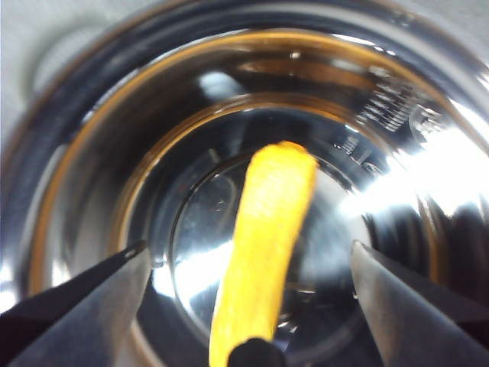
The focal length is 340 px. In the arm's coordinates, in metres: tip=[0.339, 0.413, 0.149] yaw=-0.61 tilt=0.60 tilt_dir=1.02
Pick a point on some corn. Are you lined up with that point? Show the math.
Corn: pixel (268, 238)
Spot straight below the gripper: (253, 253)
Offset right in the image ≈ 0.009 m
Offset up in the image ≈ 0.009 m
Image right, in the arm's axes = (cos(yaw), sin(yaw)) = (cos(-0.61), sin(-0.61)) = (0.820, -0.573)
Image up, in the arm's axes = (-sin(yaw), cos(yaw)) = (0.573, 0.820)
Move = offset right · image right + offset up · image up = 0.009 · (0.820, -0.573) + 0.009 · (0.573, 0.820) = (0.013, 0.002) m
Goal = tip + move = (0.339, 0.413) + (0.013, 0.002) = (0.352, 0.415) m
Length of the move = √(0.013² + 0.002²) = 0.013 m
Lined up (within 0.02 m)? 0.013 < 0.02, so yes
